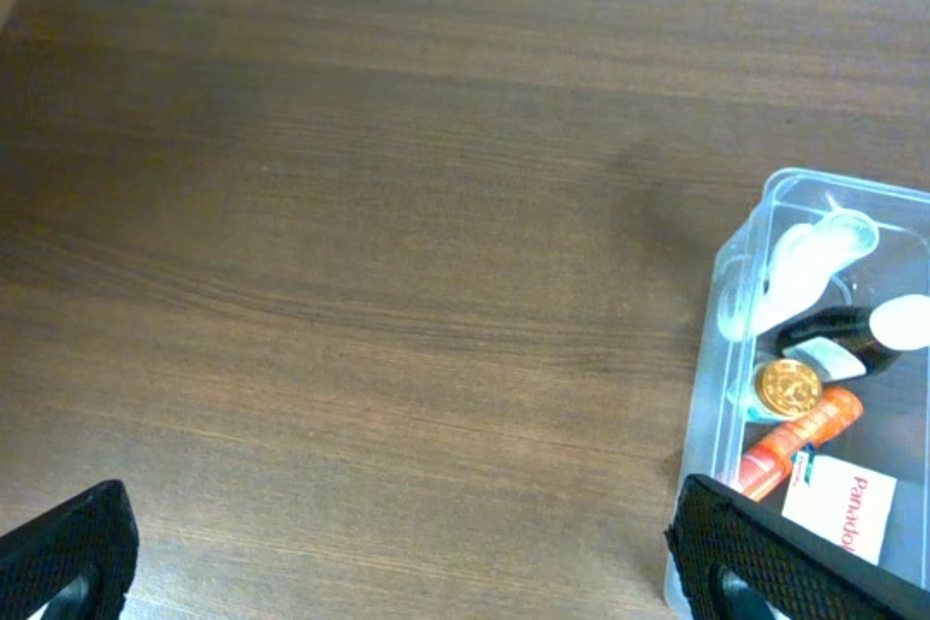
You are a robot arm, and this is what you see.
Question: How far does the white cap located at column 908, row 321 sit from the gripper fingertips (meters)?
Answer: 0.390 meters.

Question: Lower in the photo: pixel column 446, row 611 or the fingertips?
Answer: Pixel column 446, row 611.

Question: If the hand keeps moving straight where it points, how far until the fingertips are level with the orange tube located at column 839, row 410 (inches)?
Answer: 9.9 inches.

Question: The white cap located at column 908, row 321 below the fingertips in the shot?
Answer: No.

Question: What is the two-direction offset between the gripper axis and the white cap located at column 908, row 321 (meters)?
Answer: Right by 0.304 meters, down by 0.082 meters.

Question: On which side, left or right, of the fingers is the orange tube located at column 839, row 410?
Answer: Right.

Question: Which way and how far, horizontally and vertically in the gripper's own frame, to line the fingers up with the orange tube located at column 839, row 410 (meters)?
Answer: Right by 0.304 meters, down by 0.164 meters.

